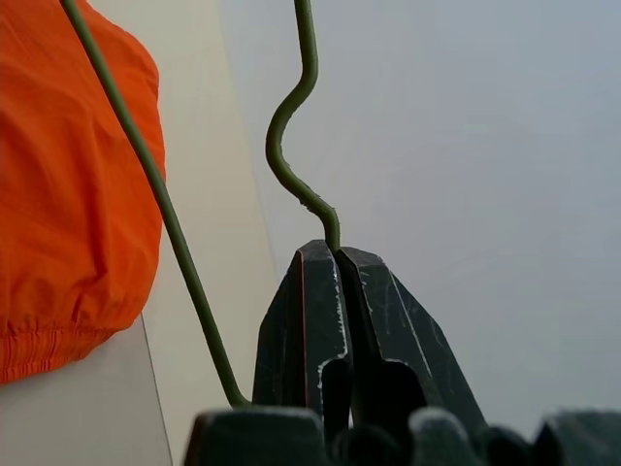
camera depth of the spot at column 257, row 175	0.609 m
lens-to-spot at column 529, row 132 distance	0.534 m
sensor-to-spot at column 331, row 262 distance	0.077 m
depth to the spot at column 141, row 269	0.279 m
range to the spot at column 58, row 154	0.243 m
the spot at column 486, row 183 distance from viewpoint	0.547 m
